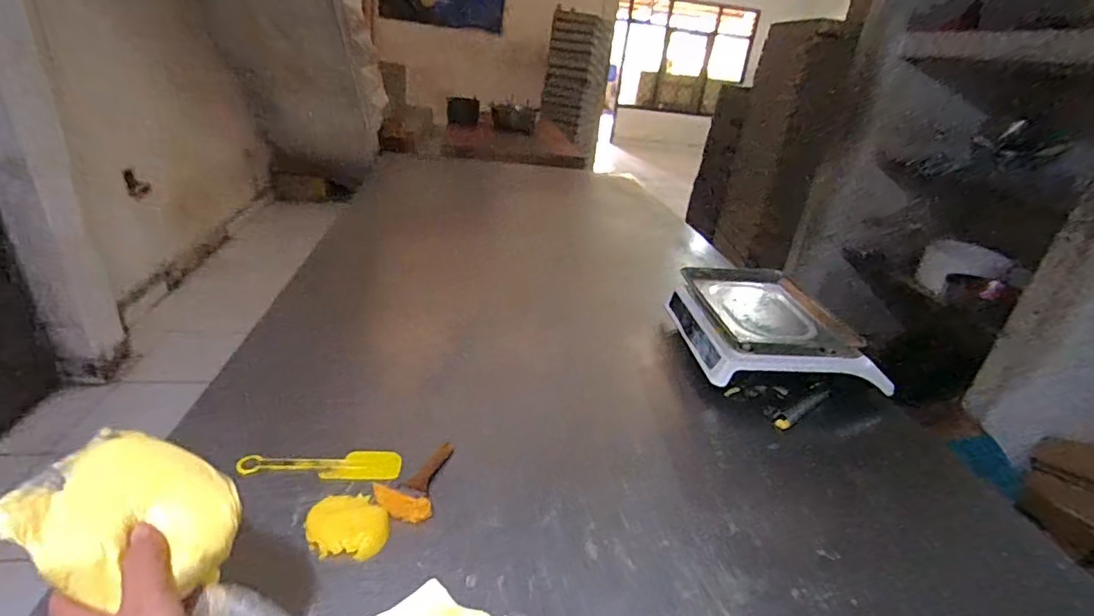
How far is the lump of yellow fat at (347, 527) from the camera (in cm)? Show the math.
Opposite edges: (303, 527), (390, 527)
Real size across the line of sight ≈ 9.8 cm
Size in the image = 390 - 303 = 87 px
Focal length ≈ 520 px
Depth = focal length × real size / size in the image = 520 × 9.8 / 87 = 58.6 cm
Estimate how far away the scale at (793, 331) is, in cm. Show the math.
Opposite edges: (680, 270), (893, 394)
Real size across the line of sight ≈ 50.4 cm
Size in the image = √((893 - 680)² + (394 - 270)²) = 246 px
Depth = focal length × real size / size in the image = 520 × 50.4 / 246 = 106.5 cm
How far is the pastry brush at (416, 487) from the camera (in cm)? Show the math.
Opposite edges: (373, 495), (454, 449)
Real size across the line of sight ≈ 12.0 cm
Size in the image = √((454 - 373)² + (495 - 449)²) = 93 px
Depth = focal length × real size / size in the image = 520 × 12.0 / 93 = 67.1 cm
